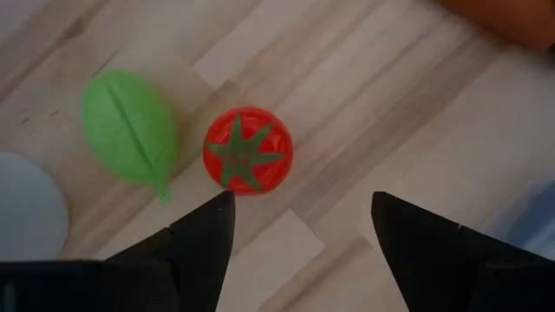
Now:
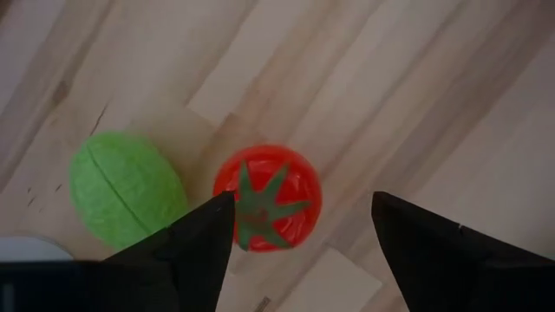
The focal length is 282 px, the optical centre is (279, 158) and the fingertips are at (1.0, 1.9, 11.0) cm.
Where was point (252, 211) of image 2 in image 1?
[238, 154]
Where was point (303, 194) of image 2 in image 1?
[280, 151]
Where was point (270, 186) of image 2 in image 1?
[255, 138]
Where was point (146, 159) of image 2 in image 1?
[154, 100]
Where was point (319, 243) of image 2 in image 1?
[282, 203]
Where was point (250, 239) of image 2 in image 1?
[230, 179]
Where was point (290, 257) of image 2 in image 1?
[258, 208]
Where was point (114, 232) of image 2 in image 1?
[116, 153]
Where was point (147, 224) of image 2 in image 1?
[147, 151]
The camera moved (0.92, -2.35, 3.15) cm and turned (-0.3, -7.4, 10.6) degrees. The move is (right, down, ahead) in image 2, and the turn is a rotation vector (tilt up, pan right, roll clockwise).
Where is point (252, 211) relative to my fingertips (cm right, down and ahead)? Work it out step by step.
Match in image 1: (238, 154)
Lens distortion: small
Without the rotation = (238, 154) rotated by (0.3, 7.4, -10.6) degrees = (274, 157)
Shift in y = 157 − 211 = -54 px
Pixels from centre = 157 − 158 = -1 px
Depth = (focal length × move down − pixels from centre × move ahead) ÷ shift = (282 × (-2.35) − (-1) × 3.15) ÷ (-54) = (-662.7 − (-3.15)) ÷ (-54) = -659.55 ÷ (-54) = 12.2 cm
Right of the camera = (x − centre x) × depth ÷ focal length = (252 − 279) × 12.2 ÷ 282 = -1.2 cm
Down from the camera = (y − centre y) × depth ÷ focal length = (211 − 158) × 12.2 ÷ 282 = 2.3 cm
From the fingertips = (right, down, depth) − fingertips = (-1.2, 2.3, 12.2) − (1.0, 1.9, 11.0) = (-2.2, 0.4, 1.2) cm
Is that point where the fingertips would close? maybe
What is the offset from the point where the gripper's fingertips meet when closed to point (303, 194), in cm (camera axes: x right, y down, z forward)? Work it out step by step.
Match in image 1: (280, 151)
Lens distortion: small
Without the rotation = (280, 151) rotated by (0.3, 7.4, -10.6) degrees = (315, 146)
Shift in y = 146 − 194 = -48 px
Pixels from centre = 146 − 158 = -12 px
Depth = (focal length × move down − pixels from centre × move ahead) ÷ shift = (282 × (-2.35) − (-12) × 3.15) ÷ (-48) = (-662.7 − (-37.8)) ÷ (-48) = -624.9 ÷ (-48) = 13.0 cm
Right of the camera = (x − centre x) × depth ÷ focal length = (303 − 279) × 13.0 ÷ 282 = 1.1 cm
Down from the camera = (y − centre y) × depth ÷ focal length = (194 − 158) × 13.0 ÷ 282 = 1.7 cm
From the fingertips = (right, down, depth) − fingertips = (1.1, 1.7, 13.0) − (1.0, 1.9, 11.0) = (0.1, -0.2, 2.0) cm
Is that point where the fingertips would close? no
